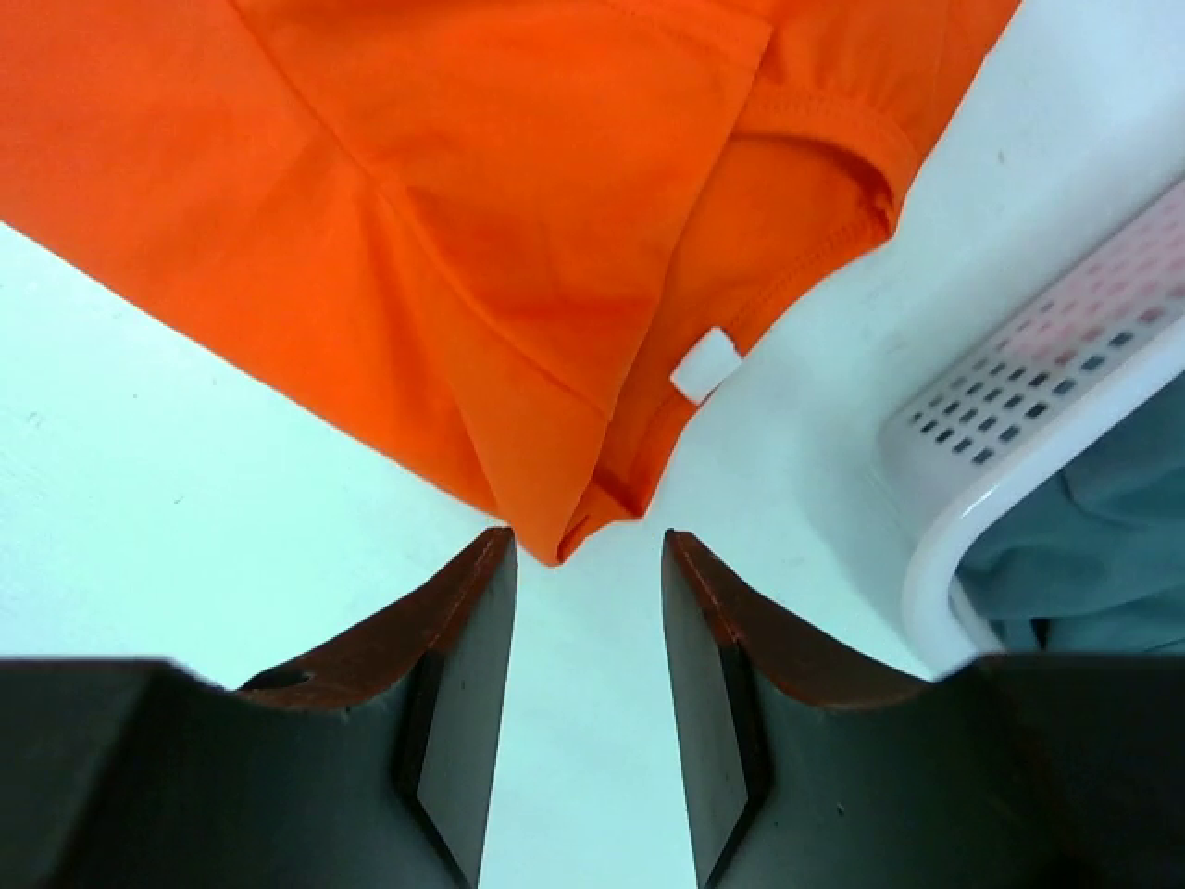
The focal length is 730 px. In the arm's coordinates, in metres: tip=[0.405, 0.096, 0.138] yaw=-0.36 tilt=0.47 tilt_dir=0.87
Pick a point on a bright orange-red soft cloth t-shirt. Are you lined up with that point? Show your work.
Bright orange-red soft cloth t-shirt: at (458, 221)
Spot straight below the gripper: (541, 388)
Offset right in the image ≈ -0.022 m
Offset up in the image ≈ 0.050 m
Image right, in the arm's axes = (cos(yaw), sin(yaw)) = (cos(-0.36), sin(-0.36)) = (0.936, -0.352)
Image up, in the arm's axes = (-sin(yaw), cos(yaw)) = (0.352, 0.936)
Move = offset right * image right + offset up * image up = -0.022 * (0.936, -0.352) + 0.050 * (0.352, 0.936) = (-0.003, 0.055) m
Goal = tip + move = (0.405, 0.096) + (-0.003, 0.055) = (0.402, 0.151) m
Distance to move = sqrt((-0.003)^2 + 0.055^2) = 0.055 m
Lined up (within 0.02 m)? 0.055 >= 0.02, so no
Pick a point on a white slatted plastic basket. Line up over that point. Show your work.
White slatted plastic basket: at (1097, 343)
Spot straight below the gripper: (541, 388)
Offset right in the image ≈ 0.171 m
Offset up in the image ≈ 0.014 m
Image right, in the arm's axes = (cos(yaw), sin(yaw)) = (cos(-0.36), sin(-0.36)) = (0.936, -0.352)
Image up, in the arm's axes = (-sin(yaw), cos(yaw)) = (0.352, 0.936)
Move = offset right * image right + offset up * image up = 0.171 * (0.936, -0.352) + 0.014 * (0.352, 0.936) = (0.165, -0.047) m
Goal = tip + move = (0.405, 0.096) + (0.165, -0.047) = (0.570, 0.049) m
Distance to move = sqrt(0.165^2 + (-0.047)^2) = 0.172 m
Lined up to begin with (within 0.02 m)? 0.172 >= 0.02, so no
